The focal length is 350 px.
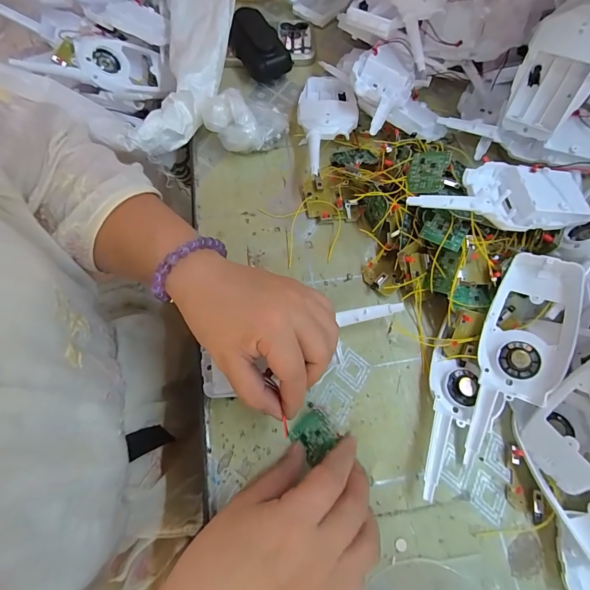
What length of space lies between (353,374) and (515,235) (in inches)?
7.61

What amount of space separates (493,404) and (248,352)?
0.19 m

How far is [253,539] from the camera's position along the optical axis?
19.2 centimetres

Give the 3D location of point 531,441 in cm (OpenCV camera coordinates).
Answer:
(17.3, 10.6, 25.4)

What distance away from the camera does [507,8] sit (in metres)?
0.34

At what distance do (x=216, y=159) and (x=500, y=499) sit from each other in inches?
15.65

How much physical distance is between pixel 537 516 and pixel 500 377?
0.10m

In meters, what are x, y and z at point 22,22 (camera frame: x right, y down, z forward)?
(-0.279, -0.281, 0.364)

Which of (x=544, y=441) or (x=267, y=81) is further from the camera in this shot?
(x=267, y=81)

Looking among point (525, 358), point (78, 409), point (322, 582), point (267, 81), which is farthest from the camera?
point (267, 81)

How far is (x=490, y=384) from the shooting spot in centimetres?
27.0

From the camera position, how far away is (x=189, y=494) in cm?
34.6

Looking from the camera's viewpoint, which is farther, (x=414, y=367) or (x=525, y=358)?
(x=414, y=367)

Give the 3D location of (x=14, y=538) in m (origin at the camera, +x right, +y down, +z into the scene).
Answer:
(-0.135, 0.117, 0.184)

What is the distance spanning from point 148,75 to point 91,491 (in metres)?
0.48

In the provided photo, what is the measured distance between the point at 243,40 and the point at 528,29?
30.7 centimetres

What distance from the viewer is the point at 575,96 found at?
0.29m

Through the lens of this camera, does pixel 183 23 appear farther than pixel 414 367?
Yes

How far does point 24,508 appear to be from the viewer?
0.19 m

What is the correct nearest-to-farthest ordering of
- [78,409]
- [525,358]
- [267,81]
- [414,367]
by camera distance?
1. [78,409]
2. [525,358]
3. [414,367]
4. [267,81]

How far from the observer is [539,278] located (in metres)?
0.28

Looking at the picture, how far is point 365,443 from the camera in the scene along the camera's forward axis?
0.28m

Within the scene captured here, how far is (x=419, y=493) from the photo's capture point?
26.2 centimetres
